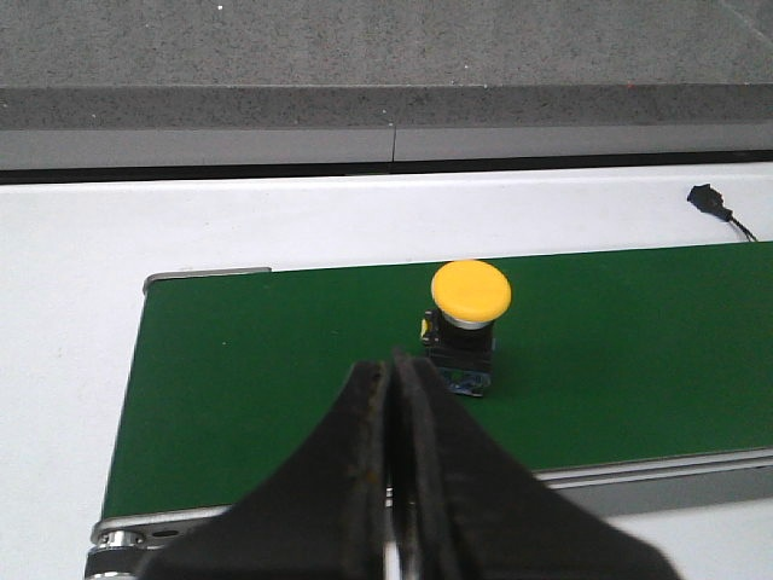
Prompt: Does moving the small black plug to where the yellow button is mean moving it farther from the camera or closer to the camera?
Response: closer

Prompt: The small black plug stays put; if you carried the yellow button there, would you move it right or left across the image?
Response: right

Prompt: Would the gripper, opening to 7 centimeters, be wide enough for the yellow button? Answer yes or no.
Response: yes

Prompt: Which vertical direction in the image is the small black plug from the yellow button? Answer up or down.
Response: up

